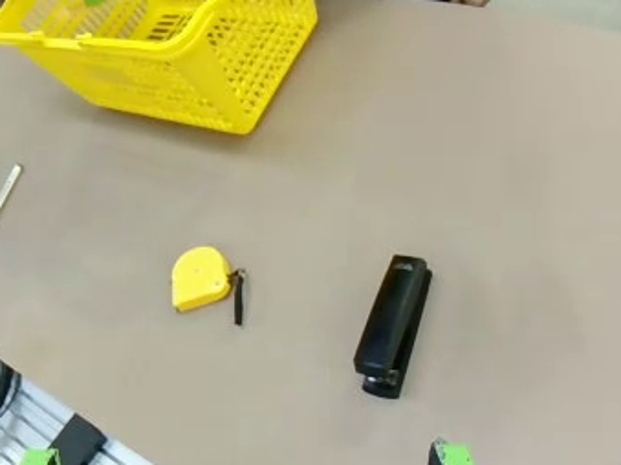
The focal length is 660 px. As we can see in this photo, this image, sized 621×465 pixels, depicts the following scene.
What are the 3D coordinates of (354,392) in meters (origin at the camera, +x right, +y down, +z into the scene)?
(0.039, 0.138, 0.559)

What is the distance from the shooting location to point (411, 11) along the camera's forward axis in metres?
0.756

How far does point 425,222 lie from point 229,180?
22.8cm

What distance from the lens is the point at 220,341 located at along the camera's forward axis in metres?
0.627

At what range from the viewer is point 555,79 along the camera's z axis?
2.112 ft

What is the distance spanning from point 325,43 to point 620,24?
142.4 cm

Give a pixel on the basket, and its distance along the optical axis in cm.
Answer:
[182, 41], 56.8 cm

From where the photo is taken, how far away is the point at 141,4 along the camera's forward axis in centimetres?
89.6

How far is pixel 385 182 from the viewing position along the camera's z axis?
653mm

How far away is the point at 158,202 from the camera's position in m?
0.743

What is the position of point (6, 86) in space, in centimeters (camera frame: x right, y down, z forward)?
(-49.6, -24.5, 99.3)

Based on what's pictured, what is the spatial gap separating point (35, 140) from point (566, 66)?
0.707 metres

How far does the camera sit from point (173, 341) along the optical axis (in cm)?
64.5

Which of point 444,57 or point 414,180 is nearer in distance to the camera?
point 414,180

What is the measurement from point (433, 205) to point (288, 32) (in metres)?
0.272

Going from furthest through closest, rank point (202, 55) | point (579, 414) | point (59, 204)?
point (59, 204)
point (202, 55)
point (579, 414)

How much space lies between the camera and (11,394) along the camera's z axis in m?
0.865

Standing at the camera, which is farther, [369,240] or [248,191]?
[248,191]
